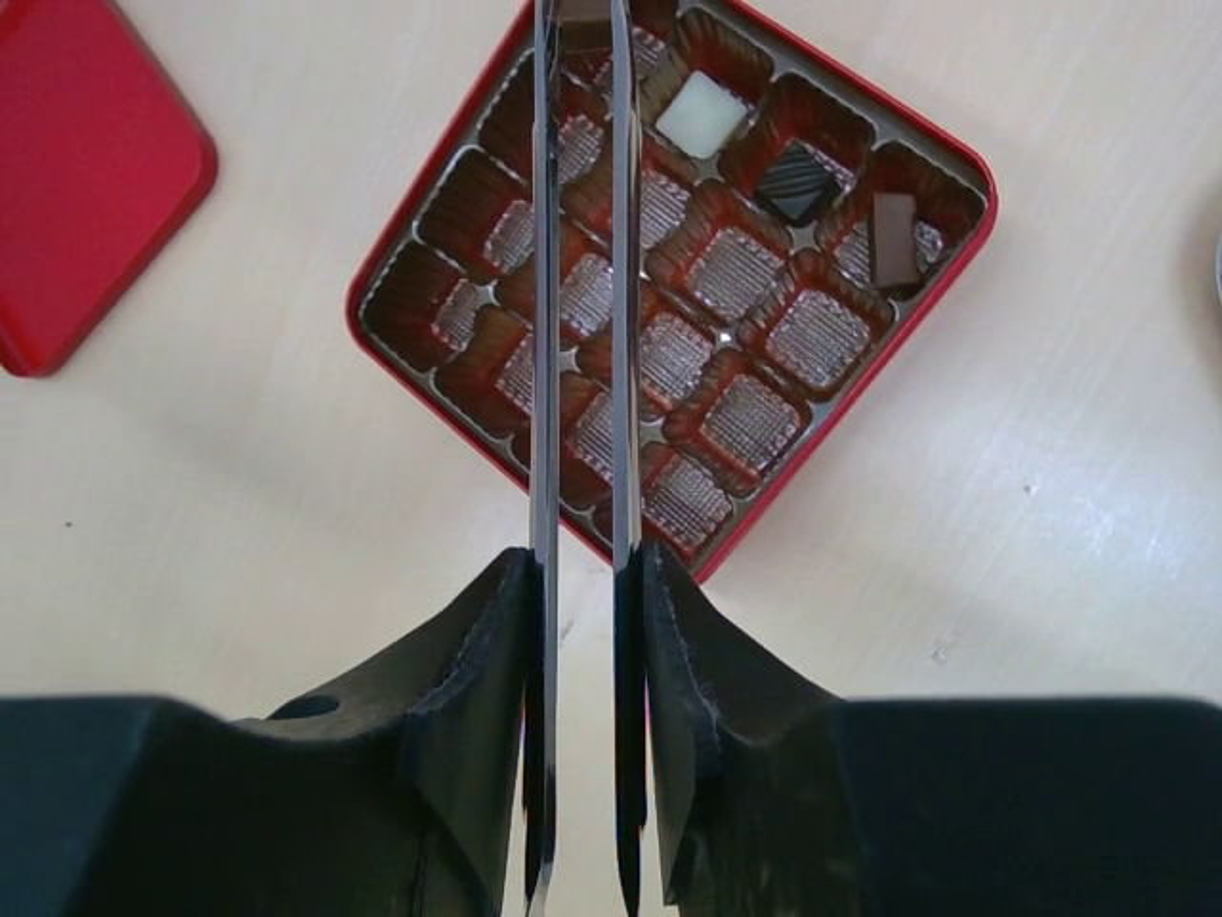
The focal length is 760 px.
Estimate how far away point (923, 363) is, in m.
0.296
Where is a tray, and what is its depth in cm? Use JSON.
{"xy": [770, 329], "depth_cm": 30.2}
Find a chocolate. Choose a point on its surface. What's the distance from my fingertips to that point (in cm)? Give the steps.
Where the fingertips would meet: at (588, 561), depth ≈ 14.9 cm
Chocolate: at (799, 186), depth ≈ 28.4 cm
Ahead = object depth - fingertip depth = 28.4 - 14.9 = 13.5 cm
Right of the fingertips ≈ 7.5 cm
Down from the fingertips ≈ -12.4 cm
Total distance = √(ahead² + right² + down²) = √(13.5² + 7.5² + (-12.4)²) = 19.8 cm
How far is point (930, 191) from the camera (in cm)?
25.5
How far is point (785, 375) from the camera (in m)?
0.302
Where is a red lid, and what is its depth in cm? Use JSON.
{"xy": [107, 161], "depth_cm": 40.8}
